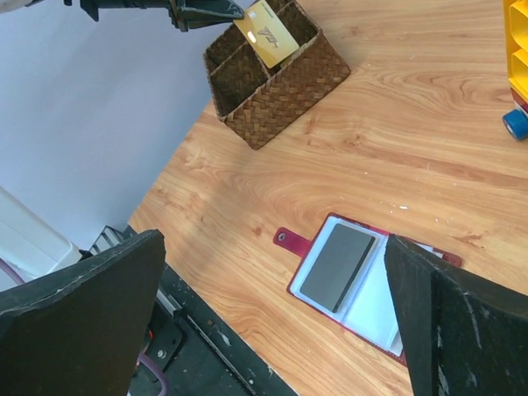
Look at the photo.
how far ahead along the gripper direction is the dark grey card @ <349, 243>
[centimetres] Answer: approximately 13.2 centimetres
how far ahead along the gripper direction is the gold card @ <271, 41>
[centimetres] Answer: approximately 41.0 centimetres
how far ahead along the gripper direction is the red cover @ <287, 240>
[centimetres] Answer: approximately 15.2 centimetres
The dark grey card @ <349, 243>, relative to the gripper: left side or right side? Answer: right
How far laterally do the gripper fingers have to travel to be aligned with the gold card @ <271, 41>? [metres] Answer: 0.018 metres to the left
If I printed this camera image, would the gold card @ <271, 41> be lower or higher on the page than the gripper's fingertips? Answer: higher
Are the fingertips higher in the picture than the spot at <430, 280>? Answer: yes
